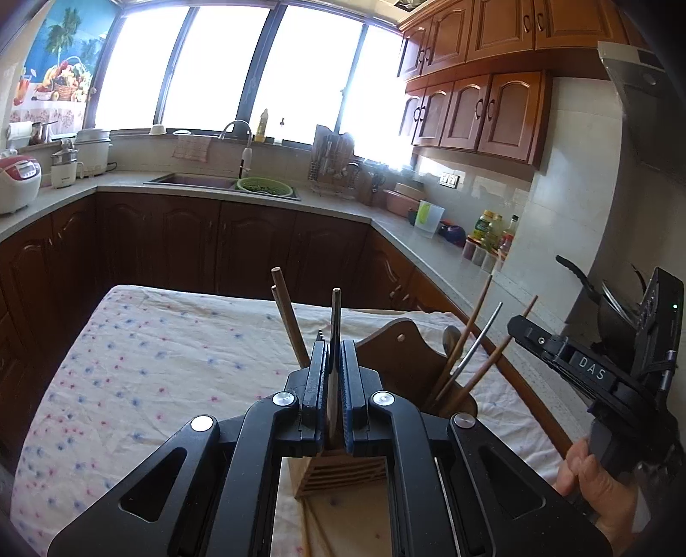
Who's farther from the camera here, the darker wooden rack at (x=398, y=355) or pixel (x=163, y=346)?
(a) pixel (x=163, y=346)
(b) the darker wooden rack at (x=398, y=355)
Answer: a
How much is the distance from the cloth-covered bench at (x=150, y=364) to the light wooden holder at (x=343, y=476)?
(a) 280 mm
(b) 199 mm
(c) 101 mm
(d) 142 mm
Answer: a
Depth reading at pixel (x=251, y=224)?
(a) 1145 mm
(b) 2405 mm
Answer: a
